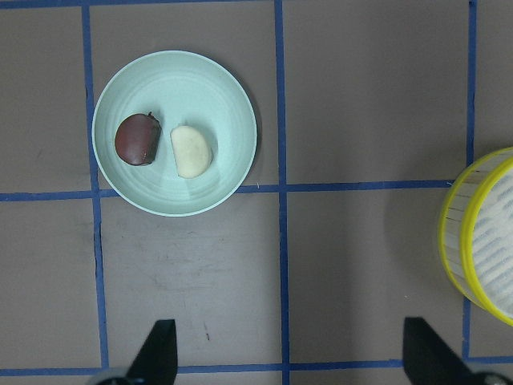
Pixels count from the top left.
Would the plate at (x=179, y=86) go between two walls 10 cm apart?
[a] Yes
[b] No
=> [b]
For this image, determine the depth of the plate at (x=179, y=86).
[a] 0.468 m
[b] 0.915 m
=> [a]
